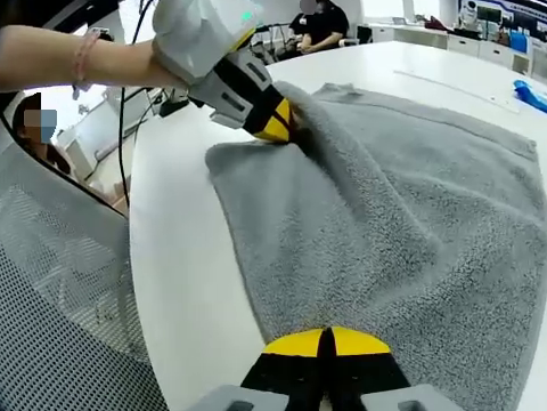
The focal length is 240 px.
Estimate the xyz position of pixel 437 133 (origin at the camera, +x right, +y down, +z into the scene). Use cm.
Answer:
(18.1, -8.8, 22.0)

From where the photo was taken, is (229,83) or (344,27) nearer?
(229,83)

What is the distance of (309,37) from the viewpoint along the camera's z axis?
74.88 inches

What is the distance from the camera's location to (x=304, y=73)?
52.6 cm

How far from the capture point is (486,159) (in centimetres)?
16.8

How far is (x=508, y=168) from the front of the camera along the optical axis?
0.150m

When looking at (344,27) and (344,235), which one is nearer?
(344,235)

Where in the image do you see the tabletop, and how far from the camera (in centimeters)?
(187, 298), 15.7 centimeters

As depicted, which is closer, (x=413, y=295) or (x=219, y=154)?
(x=413, y=295)

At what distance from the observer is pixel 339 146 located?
0.201 meters

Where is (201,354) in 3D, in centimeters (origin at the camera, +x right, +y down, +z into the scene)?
(-4.9, 8.9, 12.4)

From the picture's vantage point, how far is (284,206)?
0.189 m

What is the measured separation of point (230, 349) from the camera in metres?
0.122

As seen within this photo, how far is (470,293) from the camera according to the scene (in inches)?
3.76

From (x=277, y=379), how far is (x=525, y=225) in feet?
0.642

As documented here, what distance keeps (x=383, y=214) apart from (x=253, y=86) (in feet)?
0.574

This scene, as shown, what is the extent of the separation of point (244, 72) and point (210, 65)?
6.5cm

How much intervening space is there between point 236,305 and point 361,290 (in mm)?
78

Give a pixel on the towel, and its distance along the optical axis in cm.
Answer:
[421, 218], 14.5 cm
